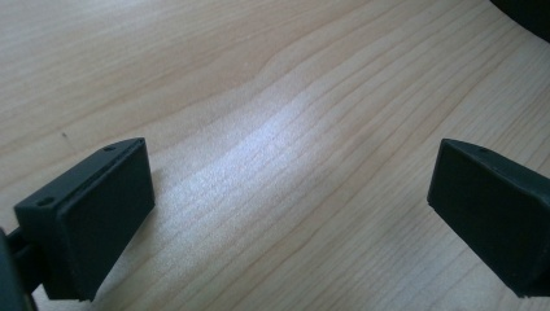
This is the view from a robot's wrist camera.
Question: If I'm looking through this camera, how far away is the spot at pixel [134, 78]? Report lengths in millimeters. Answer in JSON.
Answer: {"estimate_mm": 115}

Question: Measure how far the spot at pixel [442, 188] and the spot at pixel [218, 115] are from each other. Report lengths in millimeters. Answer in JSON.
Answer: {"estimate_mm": 84}

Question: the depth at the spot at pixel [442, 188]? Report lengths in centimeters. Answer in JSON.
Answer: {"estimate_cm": 8.3}

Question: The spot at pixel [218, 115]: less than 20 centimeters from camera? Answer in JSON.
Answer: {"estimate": true}

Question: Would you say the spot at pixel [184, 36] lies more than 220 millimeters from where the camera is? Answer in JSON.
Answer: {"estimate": false}

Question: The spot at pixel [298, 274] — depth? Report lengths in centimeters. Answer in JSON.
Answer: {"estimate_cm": 9.9}

